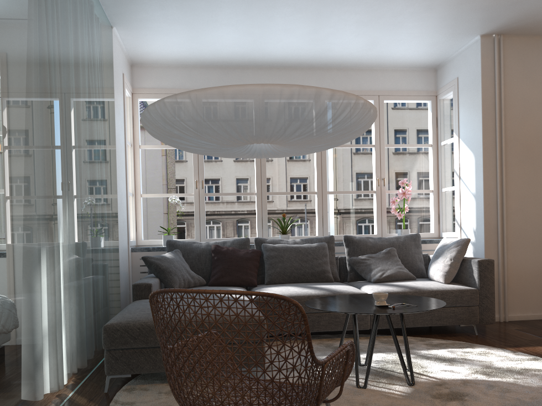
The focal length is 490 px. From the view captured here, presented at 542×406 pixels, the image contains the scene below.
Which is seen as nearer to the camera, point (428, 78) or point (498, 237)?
point (498, 237)

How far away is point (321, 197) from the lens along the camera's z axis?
5.56 metres

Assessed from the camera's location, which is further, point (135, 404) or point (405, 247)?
point (405, 247)

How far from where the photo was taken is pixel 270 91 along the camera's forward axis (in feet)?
8.04

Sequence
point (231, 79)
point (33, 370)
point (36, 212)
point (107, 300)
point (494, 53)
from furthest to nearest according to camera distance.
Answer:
point (231, 79), point (494, 53), point (107, 300), point (36, 212), point (33, 370)

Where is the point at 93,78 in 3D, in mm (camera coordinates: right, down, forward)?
(-1306, -912, 3694)

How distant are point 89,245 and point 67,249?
0.51 m

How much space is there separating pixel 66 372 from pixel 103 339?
0.85 feet

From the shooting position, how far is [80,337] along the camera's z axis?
302 cm

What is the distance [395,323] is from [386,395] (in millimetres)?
1477

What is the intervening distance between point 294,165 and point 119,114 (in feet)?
182

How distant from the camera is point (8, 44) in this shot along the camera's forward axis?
7.08 ft

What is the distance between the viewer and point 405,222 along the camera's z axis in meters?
53.2

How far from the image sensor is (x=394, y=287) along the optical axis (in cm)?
415

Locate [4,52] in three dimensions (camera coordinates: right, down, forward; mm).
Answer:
(-1120, -630, 2113)

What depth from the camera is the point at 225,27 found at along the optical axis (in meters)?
4.55

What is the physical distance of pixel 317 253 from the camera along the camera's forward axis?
471cm

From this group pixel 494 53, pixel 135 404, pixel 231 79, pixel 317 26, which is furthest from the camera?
pixel 231 79

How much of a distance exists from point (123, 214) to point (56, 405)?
7.64 ft

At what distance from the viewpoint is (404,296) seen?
318cm

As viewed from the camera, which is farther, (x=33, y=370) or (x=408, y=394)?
(x=408, y=394)

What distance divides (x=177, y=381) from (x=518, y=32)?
185 inches

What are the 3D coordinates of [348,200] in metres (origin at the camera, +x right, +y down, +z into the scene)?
(8.77, -0.23, 55.40)
